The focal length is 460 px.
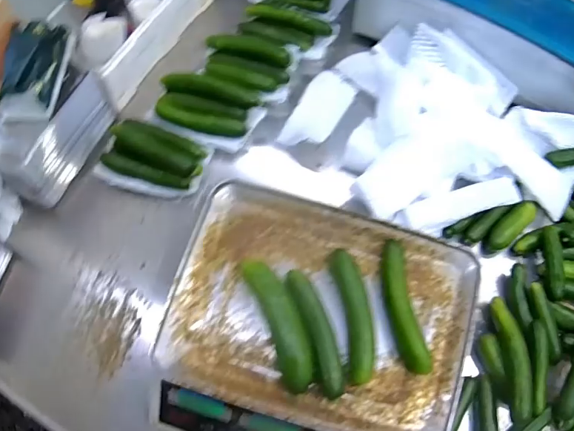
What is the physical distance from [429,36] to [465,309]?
18.40 inches

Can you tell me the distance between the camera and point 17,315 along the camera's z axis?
56.9 cm

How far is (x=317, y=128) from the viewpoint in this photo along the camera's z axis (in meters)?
0.667

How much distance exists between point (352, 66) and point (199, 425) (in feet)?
2.007

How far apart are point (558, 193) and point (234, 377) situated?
55.8 cm

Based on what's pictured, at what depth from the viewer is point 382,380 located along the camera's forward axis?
1.488 feet

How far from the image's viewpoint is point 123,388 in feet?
1.771

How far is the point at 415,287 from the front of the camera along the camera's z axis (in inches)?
19.82

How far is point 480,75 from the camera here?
0.699 meters

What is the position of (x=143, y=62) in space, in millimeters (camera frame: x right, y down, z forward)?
(-238, -265, 714)

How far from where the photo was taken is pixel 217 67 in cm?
72.5

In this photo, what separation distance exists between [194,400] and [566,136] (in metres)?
0.702

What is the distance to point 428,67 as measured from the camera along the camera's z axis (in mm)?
710

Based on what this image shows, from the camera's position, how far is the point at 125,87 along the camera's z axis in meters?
0.702

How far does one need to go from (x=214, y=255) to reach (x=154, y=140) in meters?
0.224

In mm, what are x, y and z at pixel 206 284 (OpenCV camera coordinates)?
(-89, 76, 494)

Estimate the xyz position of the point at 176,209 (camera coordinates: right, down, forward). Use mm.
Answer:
(-163, -12, 660)
